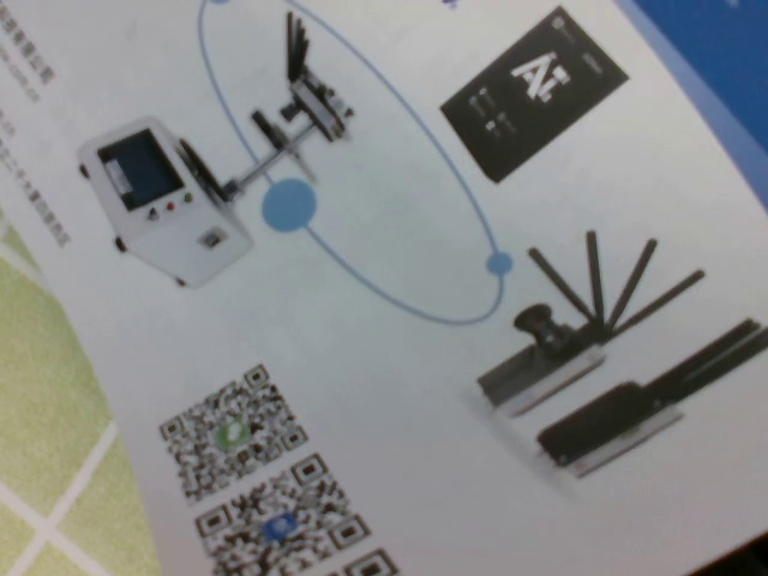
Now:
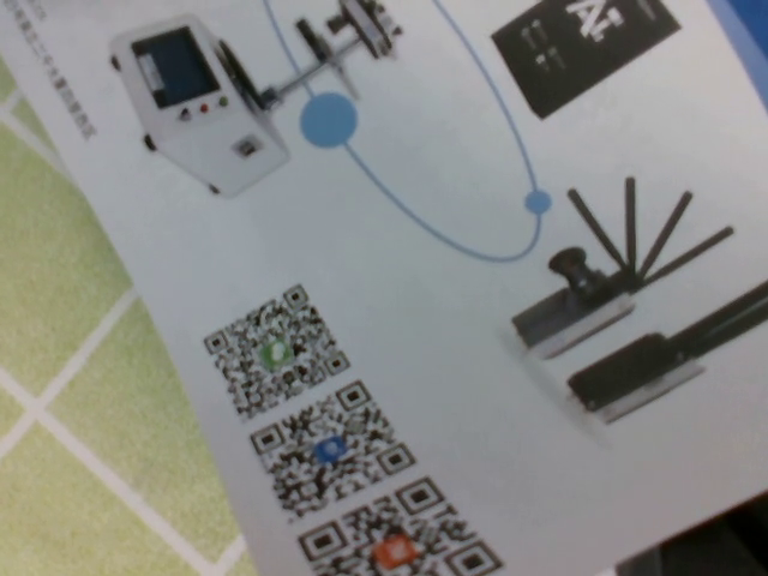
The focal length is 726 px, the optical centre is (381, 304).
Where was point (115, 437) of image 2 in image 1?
[124, 551]
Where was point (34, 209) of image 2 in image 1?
[30, 332]
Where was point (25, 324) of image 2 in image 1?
[30, 446]
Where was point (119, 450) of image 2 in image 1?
[129, 564]
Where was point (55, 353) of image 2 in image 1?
[61, 472]
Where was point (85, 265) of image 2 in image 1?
[82, 382]
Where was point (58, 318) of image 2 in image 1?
[60, 437]
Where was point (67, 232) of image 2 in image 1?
[63, 351]
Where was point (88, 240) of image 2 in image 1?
[82, 358]
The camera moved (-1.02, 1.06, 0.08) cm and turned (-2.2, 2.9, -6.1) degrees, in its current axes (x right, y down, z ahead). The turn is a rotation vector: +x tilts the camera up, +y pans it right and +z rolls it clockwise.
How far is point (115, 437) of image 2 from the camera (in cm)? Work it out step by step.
Match in image 1: (124, 551)
Lens distortion: small
Corrected for the turn = (124, 551) rotated by (2.2, -2.9, 6.1) degrees = (61, 494)
Parallax in y = 494 − 437 = 57 px
Pixels from centre = 494 − 304 = 190 px
Depth = (focal length × move down − pixels from centre × move ahead) ÷ parallax = (726 × 1.06 − 190 × 0.08) ÷ 57 = (769.56 − 15.2) ÷ 57 = 754.36 ÷ 57 = 13.2 cm
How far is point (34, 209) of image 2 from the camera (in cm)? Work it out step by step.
Match in image 1: (30, 332)
Lens distortion: small
Corrected for the turn = (30, 332) rotated by (2.2, -2.9, 6.1) degrees = (-16, 264)
Parallax in y = 264 − 209 = 55 px
Pixels from centre = 264 − 304 = -40 px
Depth = (focal length × move down − pixels from centre × move ahead) ÷ parallax = (726 × 1.06 − (-40) × 0.08) ÷ 55 = (769.56 − (-3.2)) ÷ 55 = 772.76 ÷ 55 = 14.1 cm
